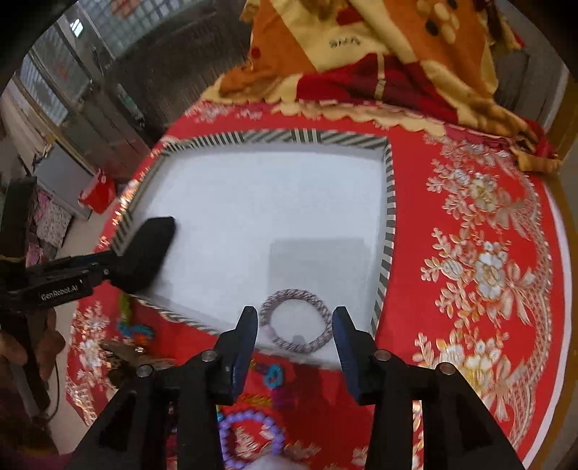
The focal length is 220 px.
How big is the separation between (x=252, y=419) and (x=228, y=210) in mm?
221

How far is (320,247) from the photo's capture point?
20.6cm

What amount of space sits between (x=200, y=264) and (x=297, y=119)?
25.2cm

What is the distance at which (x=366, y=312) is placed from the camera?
17.2 cm

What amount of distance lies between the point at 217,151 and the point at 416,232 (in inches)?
11.05

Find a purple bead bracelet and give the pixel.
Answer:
(249, 436)

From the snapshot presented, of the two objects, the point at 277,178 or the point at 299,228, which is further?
the point at 277,178

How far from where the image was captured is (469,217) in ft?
0.62

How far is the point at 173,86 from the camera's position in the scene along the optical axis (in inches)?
24.60

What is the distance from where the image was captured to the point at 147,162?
1.075 ft

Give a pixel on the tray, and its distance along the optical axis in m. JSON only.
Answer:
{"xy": [388, 203], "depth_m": 0.183}

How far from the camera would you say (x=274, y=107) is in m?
0.32

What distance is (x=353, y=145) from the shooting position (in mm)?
223

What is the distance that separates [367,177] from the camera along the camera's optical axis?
8.89 inches

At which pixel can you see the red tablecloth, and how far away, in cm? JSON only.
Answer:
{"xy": [470, 275], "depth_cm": 16.8}

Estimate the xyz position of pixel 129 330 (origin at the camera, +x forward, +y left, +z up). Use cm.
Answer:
(20.0, 18.9, -8.7)

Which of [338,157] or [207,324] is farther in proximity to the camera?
[338,157]

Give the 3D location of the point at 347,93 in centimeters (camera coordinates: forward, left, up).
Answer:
(28.1, -9.1, 26.4)

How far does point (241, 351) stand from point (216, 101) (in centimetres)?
49.5

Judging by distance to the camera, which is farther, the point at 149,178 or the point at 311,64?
the point at 311,64
